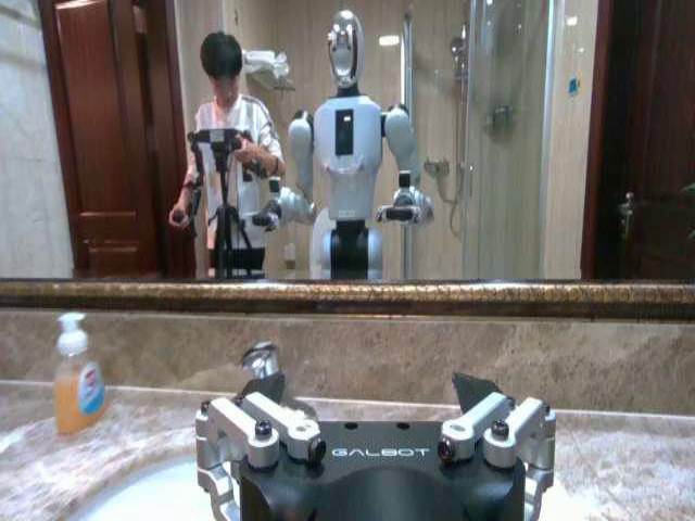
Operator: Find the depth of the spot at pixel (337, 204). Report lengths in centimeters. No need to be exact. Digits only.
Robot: 127
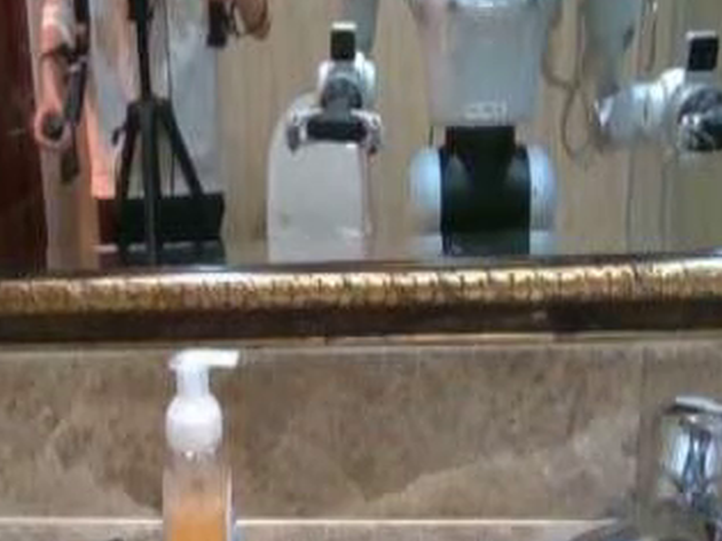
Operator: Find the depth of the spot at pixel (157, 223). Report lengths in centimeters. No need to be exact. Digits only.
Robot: 156
